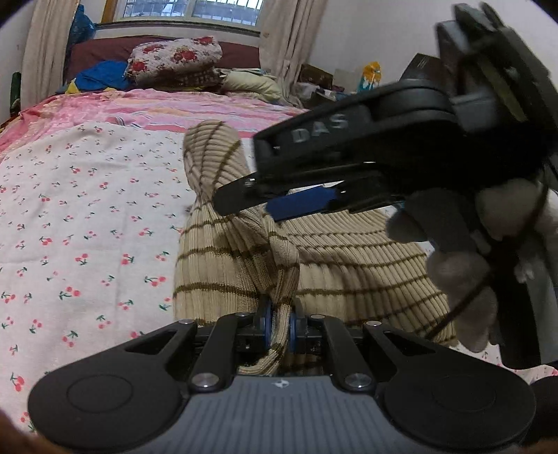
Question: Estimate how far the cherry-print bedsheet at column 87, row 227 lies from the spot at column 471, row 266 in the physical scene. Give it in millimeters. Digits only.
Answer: 322

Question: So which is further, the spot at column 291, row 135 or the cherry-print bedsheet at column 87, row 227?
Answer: cherry-print bedsheet at column 87, row 227

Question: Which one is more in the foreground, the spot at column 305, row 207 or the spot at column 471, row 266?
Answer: spot at column 471, row 266

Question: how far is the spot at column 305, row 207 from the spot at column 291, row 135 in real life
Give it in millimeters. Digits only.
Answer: 89

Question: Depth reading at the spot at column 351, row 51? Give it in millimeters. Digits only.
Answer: 1738

